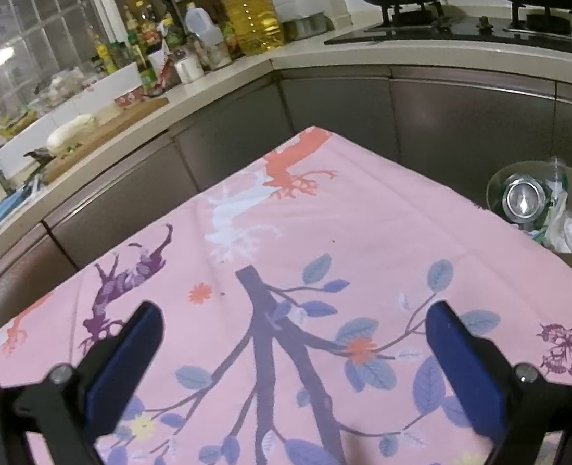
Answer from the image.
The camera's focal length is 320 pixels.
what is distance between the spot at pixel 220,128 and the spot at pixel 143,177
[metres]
around 0.253m
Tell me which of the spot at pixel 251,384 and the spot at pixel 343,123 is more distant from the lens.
the spot at pixel 343,123
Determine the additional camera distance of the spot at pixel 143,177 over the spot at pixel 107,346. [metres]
around 0.640m
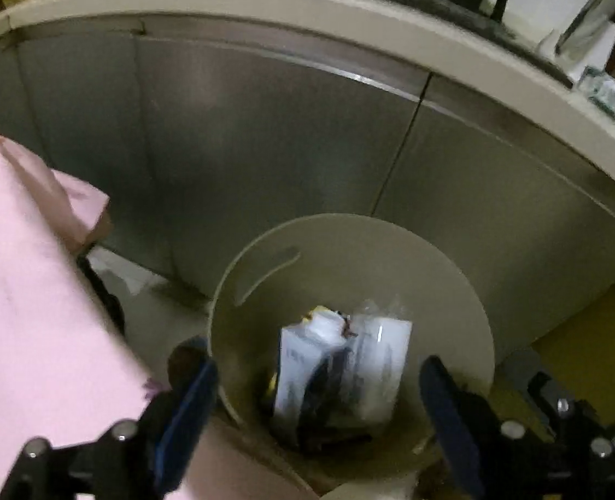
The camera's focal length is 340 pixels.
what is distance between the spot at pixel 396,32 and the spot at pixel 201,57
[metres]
around 0.209m
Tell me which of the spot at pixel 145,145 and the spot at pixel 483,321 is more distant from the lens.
the spot at pixel 145,145
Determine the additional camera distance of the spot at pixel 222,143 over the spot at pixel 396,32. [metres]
around 0.162m
